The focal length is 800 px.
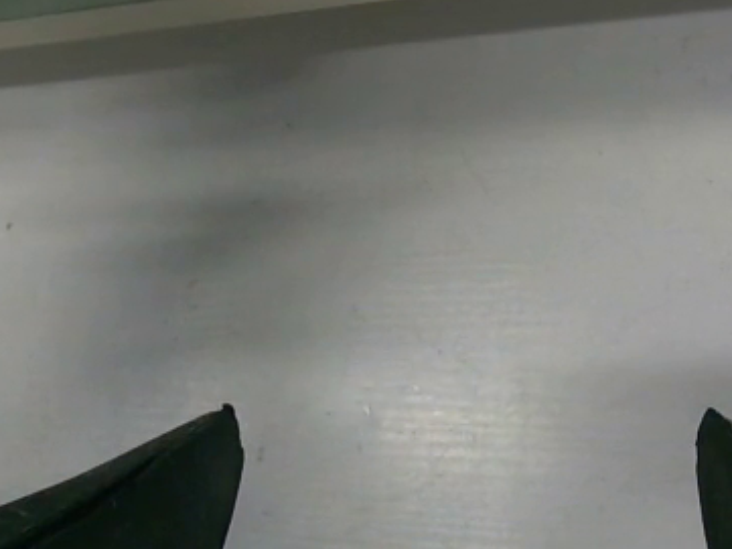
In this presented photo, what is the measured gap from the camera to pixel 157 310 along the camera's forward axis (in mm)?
339

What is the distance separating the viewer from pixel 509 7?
1.066 ft

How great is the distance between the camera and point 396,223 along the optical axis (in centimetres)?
31.1

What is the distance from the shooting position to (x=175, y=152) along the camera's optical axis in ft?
1.197

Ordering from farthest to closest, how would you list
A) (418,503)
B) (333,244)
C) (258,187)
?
1. (258,187)
2. (333,244)
3. (418,503)

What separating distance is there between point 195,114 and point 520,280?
16.9 centimetres

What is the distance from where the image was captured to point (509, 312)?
0.280 meters

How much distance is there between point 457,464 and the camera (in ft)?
0.882

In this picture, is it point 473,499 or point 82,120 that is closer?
point 473,499

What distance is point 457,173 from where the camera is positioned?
308 mm

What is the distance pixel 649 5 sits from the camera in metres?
0.301

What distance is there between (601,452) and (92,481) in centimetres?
18.2

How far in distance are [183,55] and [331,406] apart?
18.3 centimetres

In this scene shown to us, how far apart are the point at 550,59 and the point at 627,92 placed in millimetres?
34

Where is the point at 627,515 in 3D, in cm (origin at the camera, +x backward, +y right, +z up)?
(-24.1, 8.3, -7.7)

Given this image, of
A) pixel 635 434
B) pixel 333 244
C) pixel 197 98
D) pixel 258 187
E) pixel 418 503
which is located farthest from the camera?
pixel 197 98

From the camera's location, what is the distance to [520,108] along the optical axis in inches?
12.10

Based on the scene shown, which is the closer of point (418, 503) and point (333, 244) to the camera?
point (418, 503)

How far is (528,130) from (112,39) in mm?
212

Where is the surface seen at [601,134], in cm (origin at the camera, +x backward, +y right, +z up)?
(-29.1, 8.7, 5.2)

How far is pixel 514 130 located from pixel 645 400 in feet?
0.379

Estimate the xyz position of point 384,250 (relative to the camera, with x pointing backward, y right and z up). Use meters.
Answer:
(-0.309, 0.008, 0.009)

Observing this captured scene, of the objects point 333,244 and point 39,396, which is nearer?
point 333,244
